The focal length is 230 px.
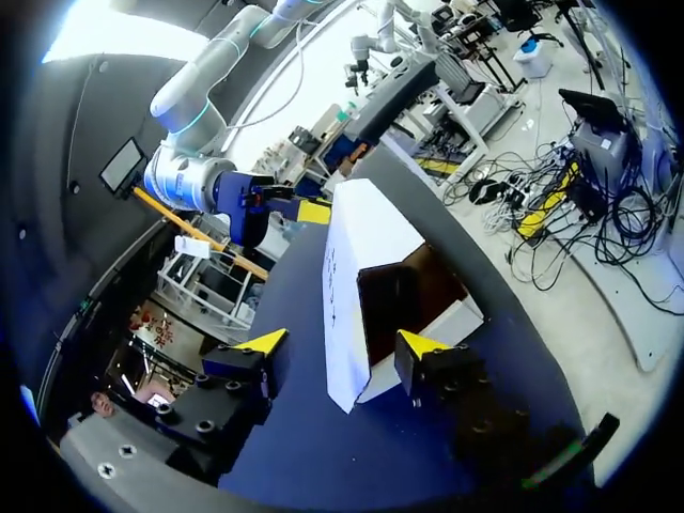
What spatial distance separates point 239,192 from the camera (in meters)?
0.279

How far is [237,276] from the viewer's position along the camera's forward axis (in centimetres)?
354.7

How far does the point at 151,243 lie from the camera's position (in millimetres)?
3201

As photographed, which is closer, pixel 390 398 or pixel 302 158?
pixel 390 398

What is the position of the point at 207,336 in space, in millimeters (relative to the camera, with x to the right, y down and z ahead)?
(-2109, 1324, 2865)

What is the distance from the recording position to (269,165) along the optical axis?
4.680 meters

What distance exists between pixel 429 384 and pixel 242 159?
556.2 cm

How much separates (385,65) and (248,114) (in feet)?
9.977

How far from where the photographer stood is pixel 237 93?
3400mm

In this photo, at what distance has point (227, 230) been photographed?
3.935m

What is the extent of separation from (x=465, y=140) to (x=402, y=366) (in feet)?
6.160

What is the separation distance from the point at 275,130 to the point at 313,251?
472.9 centimetres

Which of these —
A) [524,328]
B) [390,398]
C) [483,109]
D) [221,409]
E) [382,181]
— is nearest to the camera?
[221,409]

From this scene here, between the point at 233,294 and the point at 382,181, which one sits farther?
the point at 233,294

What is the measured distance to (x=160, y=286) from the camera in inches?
100.52

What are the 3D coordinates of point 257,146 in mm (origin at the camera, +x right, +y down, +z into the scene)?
(-1951, -2339, 4432)

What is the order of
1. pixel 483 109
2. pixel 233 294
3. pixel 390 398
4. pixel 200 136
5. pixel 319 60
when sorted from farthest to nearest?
pixel 319 60, pixel 233 294, pixel 483 109, pixel 200 136, pixel 390 398

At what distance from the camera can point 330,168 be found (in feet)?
14.443

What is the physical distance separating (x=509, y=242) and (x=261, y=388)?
1144 mm

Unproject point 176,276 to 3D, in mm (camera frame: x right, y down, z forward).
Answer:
(-2404, 366, 2592)

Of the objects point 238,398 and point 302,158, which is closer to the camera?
point 238,398

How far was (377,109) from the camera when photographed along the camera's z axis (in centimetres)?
116.2

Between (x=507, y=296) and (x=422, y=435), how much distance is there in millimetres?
121
